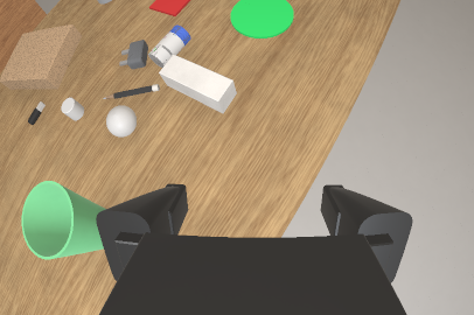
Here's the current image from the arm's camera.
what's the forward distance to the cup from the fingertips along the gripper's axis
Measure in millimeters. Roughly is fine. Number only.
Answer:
122
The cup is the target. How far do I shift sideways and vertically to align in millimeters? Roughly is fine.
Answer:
left: 245 / down: 113
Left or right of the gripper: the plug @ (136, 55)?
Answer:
left
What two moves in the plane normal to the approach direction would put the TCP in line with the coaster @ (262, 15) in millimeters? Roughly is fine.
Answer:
right: 11 / up: 134
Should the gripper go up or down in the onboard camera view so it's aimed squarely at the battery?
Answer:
up
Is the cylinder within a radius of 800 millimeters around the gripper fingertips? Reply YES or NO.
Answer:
YES
